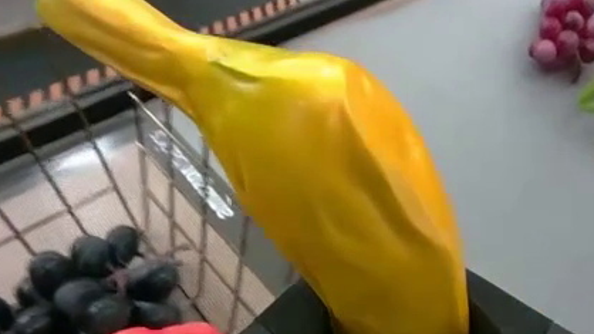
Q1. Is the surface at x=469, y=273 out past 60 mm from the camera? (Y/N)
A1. Y

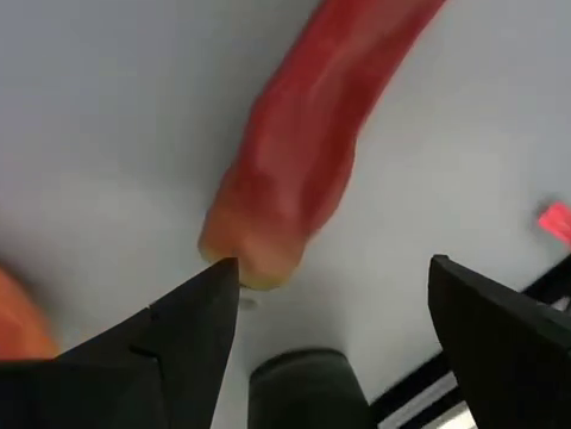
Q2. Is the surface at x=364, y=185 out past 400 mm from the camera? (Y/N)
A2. N

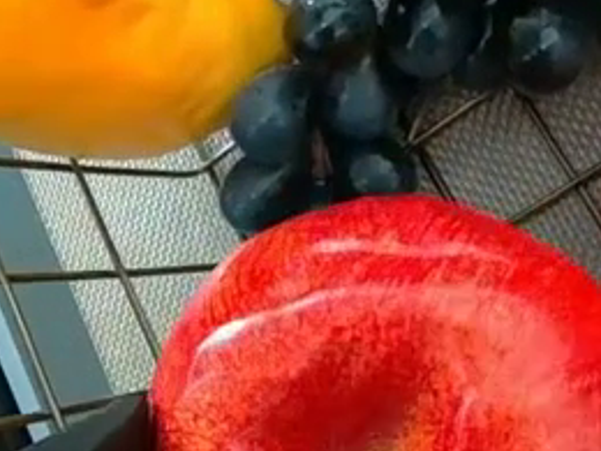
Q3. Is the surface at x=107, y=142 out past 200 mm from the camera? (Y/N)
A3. N

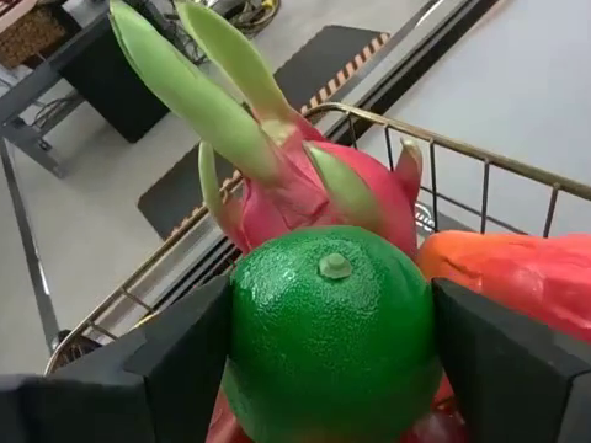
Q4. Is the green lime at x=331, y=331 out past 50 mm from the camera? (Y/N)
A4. Y

